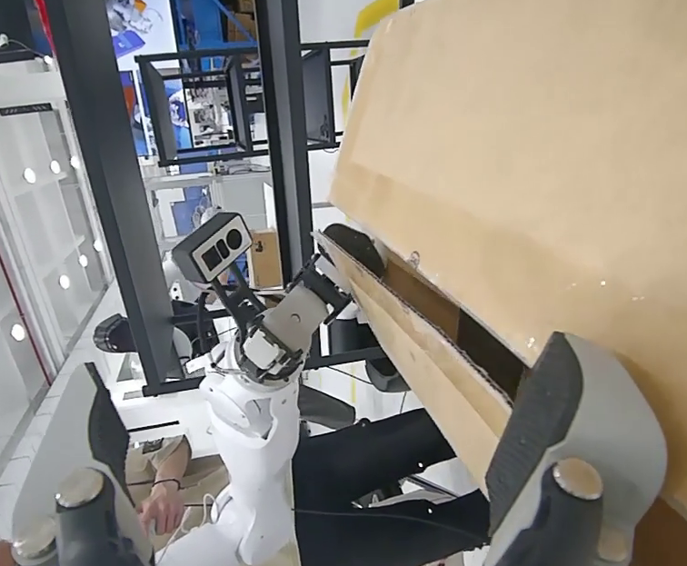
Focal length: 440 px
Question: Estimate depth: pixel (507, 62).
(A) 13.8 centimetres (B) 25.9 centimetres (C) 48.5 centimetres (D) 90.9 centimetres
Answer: (A) 13.8 centimetres

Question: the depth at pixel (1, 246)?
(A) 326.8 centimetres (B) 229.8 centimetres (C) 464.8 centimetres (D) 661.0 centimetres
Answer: (C) 464.8 centimetres

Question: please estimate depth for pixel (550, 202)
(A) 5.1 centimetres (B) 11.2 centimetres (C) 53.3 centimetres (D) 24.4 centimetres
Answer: (B) 11.2 centimetres

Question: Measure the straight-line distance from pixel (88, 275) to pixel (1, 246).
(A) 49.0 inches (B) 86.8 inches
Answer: (A) 49.0 inches

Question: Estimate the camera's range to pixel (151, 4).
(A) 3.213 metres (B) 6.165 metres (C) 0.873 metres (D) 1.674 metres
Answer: (A) 3.213 metres

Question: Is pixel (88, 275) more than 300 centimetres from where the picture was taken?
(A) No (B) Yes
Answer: (B) Yes

